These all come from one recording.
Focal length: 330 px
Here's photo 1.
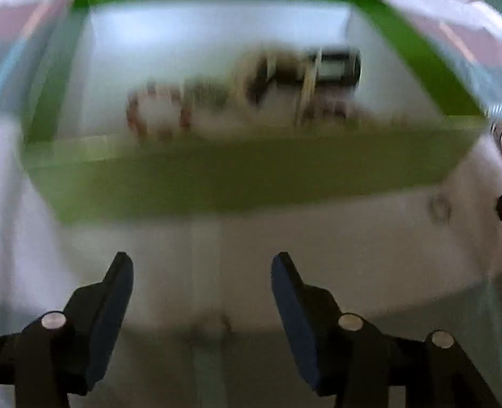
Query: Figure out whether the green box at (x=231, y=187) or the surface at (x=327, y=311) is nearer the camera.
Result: Closer: the surface at (x=327, y=311)
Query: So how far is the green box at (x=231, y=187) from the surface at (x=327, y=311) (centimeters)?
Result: I'd say 9.2cm.
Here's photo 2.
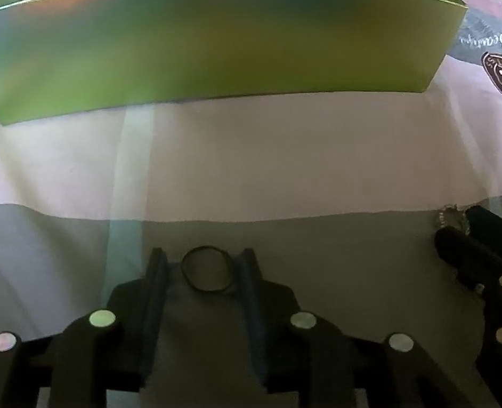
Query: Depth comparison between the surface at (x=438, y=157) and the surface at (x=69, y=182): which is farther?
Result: The surface at (x=438, y=157) is deeper.
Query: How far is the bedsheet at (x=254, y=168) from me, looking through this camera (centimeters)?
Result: Maybe 14.9cm.
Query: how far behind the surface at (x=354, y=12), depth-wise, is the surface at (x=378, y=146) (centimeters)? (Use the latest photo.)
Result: The gap is 3.5cm.
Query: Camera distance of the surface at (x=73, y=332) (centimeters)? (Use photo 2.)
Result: About 6.7cm from the camera.
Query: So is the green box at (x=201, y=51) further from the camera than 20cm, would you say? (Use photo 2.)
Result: No
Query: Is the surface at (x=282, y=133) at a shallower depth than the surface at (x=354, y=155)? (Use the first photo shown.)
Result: Yes
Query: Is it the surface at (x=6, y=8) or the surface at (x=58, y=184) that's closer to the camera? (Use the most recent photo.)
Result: The surface at (x=6, y=8) is closer to the camera.
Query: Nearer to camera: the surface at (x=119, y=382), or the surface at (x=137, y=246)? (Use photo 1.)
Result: Should be the surface at (x=119, y=382).
